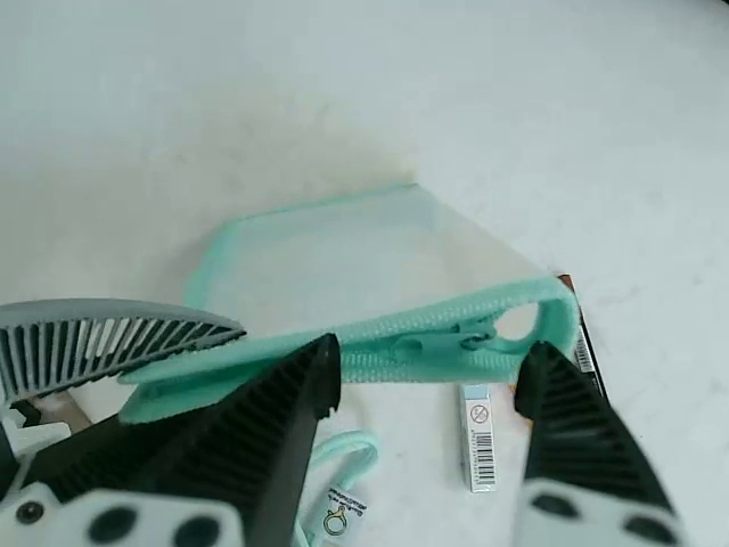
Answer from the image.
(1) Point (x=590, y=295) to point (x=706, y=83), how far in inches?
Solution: About 6.7 inches, straight-line.
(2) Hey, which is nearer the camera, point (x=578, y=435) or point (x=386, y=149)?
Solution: Point (x=578, y=435), by the look of it.
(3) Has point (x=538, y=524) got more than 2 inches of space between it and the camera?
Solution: yes
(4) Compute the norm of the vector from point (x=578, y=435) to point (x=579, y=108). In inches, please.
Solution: Somewhere around 11.9 inches.
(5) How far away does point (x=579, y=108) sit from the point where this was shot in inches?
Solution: Point (x=579, y=108) sits about 13.5 inches away.
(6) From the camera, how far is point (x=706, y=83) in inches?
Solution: It's 13.7 inches away.
